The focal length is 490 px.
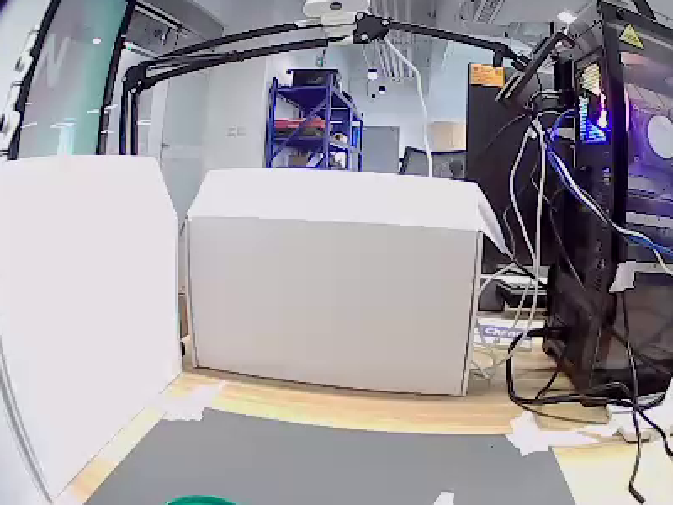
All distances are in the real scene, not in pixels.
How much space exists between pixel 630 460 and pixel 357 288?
13.95 inches

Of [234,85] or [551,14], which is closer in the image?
[551,14]

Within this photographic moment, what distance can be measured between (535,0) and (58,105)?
463.1 cm

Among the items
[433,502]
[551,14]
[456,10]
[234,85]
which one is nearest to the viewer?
[433,502]

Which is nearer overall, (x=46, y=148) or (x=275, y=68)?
(x=46, y=148)

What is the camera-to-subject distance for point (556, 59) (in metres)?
0.583

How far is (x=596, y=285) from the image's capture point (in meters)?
0.470

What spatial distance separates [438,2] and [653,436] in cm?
532.0

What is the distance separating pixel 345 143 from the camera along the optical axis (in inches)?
217.02

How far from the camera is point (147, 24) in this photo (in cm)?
349.8

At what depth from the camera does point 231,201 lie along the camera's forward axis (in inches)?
21.61

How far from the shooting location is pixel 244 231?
1.735ft

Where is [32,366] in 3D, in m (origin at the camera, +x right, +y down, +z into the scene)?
(-0.248, 0.084, 0.260)

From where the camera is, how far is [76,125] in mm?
2522

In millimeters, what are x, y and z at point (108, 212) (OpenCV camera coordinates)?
(-223, -39, 393)

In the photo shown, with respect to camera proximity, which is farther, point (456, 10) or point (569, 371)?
point (456, 10)

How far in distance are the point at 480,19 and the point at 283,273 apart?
17.994ft

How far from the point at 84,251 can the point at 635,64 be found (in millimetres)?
600

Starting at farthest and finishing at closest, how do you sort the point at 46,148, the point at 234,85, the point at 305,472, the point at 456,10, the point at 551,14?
the point at 234,85, the point at 456,10, the point at 551,14, the point at 46,148, the point at 305,472

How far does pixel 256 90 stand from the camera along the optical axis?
16.931 feet

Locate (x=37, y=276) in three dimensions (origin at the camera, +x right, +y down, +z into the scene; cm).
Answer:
(-24.1, 1.6, 27.8)

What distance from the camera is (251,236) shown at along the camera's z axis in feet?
1.736

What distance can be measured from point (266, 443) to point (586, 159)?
486mm
